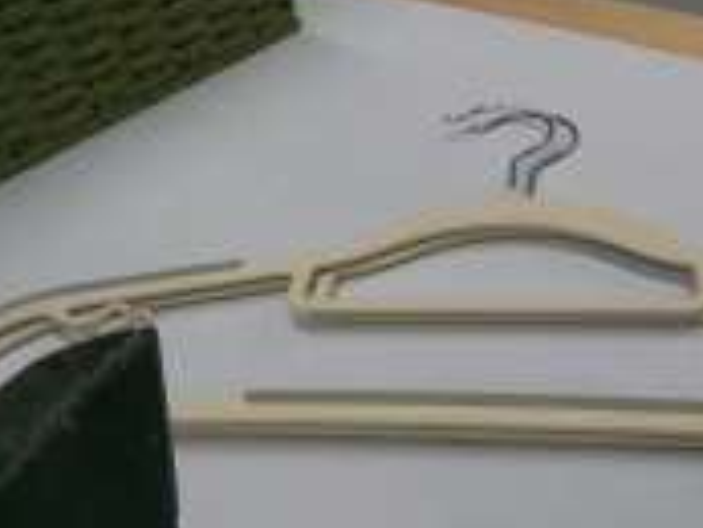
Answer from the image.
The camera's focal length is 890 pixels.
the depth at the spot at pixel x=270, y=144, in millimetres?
445 millimetres
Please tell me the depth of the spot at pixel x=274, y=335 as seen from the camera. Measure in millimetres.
327 millimetres
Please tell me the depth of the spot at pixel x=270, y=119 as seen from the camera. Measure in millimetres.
466 millimetres
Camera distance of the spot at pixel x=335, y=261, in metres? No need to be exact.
0.35 metres
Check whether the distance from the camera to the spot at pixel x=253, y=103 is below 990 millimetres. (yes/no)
Yes
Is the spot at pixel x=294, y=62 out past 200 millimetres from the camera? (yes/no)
Yes
